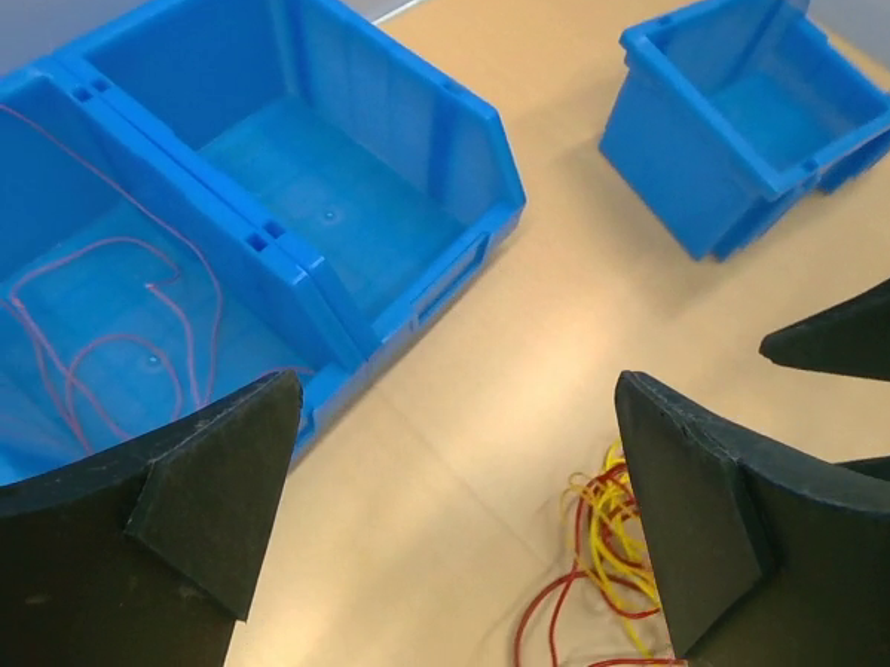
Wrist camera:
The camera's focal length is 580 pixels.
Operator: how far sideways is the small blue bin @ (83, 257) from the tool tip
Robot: 10 in left.
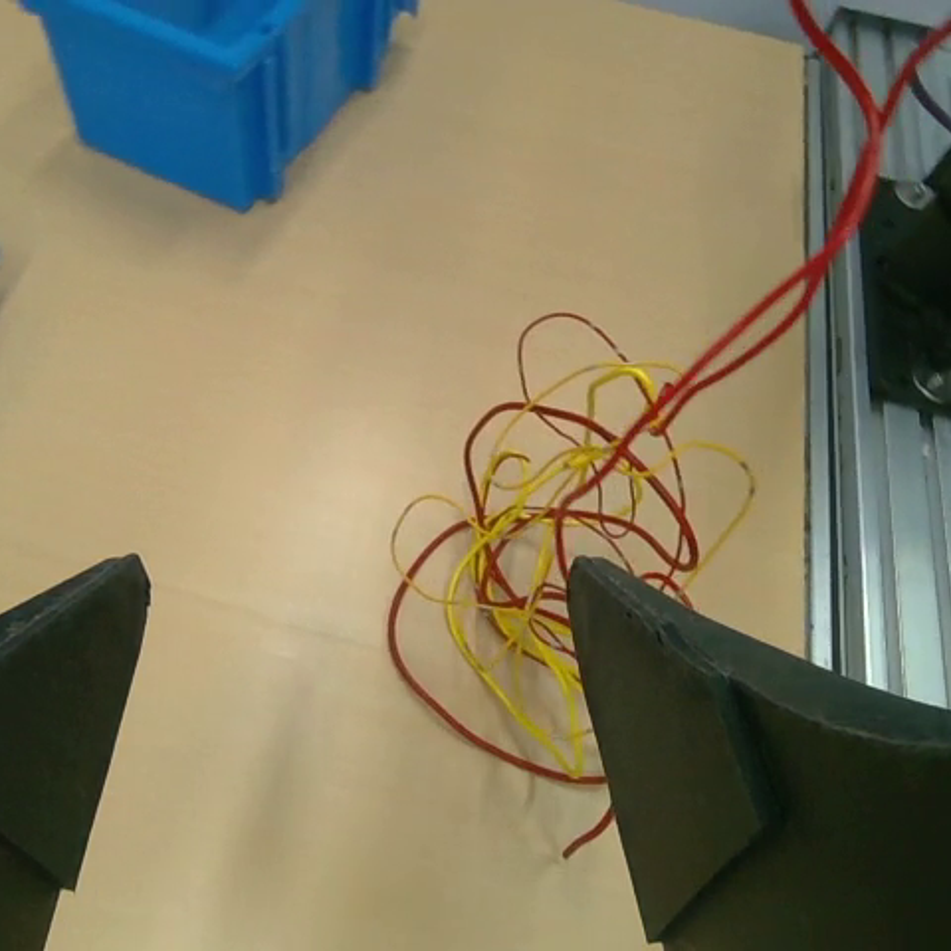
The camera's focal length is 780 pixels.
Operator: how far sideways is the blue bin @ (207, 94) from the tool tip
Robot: 4 in left.
